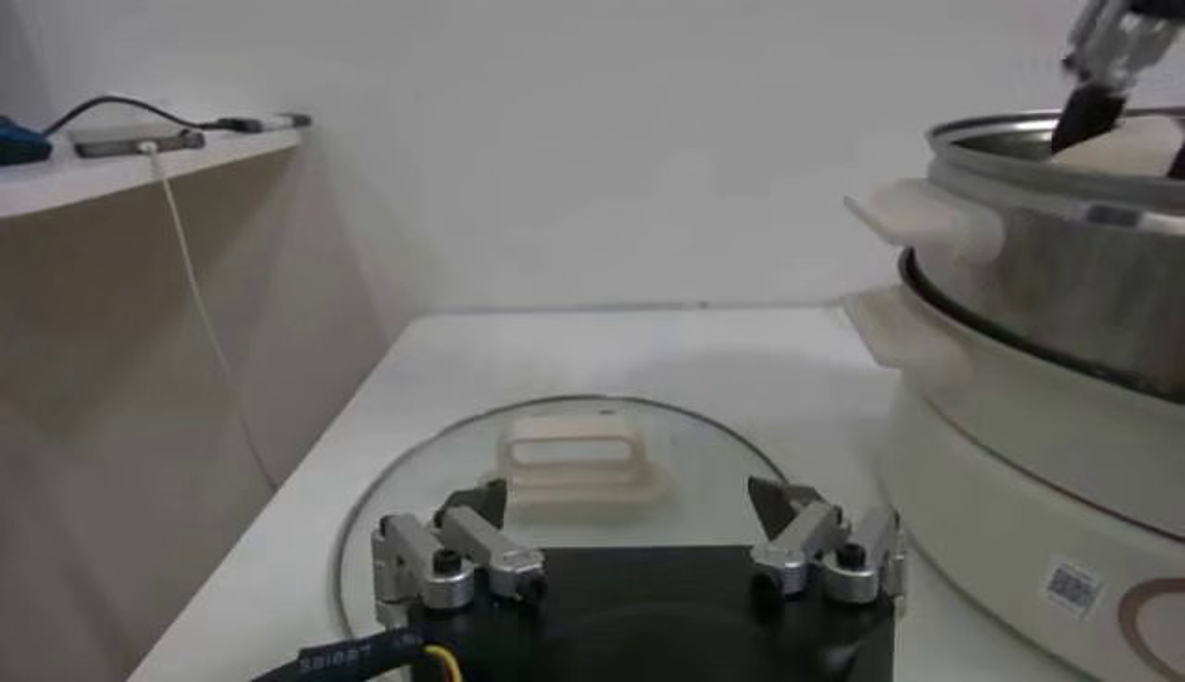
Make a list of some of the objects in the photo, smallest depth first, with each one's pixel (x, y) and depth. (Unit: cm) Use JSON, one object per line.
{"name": "metal steamer pot", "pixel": [1078, 269], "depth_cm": 22.2}
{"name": "white electric cooker", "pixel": [1045, 492], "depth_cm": 25.7}
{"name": "white shelf", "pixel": [65, 178], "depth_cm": 36.8}
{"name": "glass pot lid", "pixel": [580, 471], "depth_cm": 37.2}

